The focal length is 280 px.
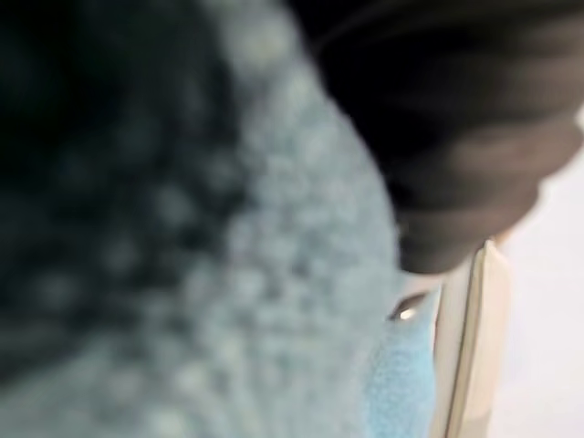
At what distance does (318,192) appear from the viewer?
4.8cm

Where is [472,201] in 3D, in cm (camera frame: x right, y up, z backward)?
(3.9, 0.8, -6.3)

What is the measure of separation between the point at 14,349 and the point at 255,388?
1.32 inches

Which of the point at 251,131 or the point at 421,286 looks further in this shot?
the point at 421,286

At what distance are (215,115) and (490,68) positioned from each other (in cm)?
4.5

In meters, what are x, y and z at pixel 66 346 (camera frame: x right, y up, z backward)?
(-0.035, -0.017, -0.043)

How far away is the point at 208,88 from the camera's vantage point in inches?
1.51

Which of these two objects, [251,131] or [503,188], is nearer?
[251,131]

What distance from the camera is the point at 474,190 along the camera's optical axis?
0.062 metres

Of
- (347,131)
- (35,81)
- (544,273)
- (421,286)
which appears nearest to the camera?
(35,81)

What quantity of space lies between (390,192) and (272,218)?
0.033m

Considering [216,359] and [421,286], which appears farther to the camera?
[421,286]

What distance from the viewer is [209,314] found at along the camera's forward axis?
3.8cm

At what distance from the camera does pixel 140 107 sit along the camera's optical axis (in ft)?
0.117

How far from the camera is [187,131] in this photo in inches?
1.64

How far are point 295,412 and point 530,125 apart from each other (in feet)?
0.219

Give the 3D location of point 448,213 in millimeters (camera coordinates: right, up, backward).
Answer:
(34, 5, -65)

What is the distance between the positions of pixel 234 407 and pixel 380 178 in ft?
0.160

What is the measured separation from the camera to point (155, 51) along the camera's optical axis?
0.118ft

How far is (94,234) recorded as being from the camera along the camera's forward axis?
0.155 feet

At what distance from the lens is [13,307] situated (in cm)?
4.0

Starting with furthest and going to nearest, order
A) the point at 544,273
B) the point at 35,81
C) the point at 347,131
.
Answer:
the point at 544,273
the point at 347,131
the point at 35,81

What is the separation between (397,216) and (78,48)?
2.43 inches
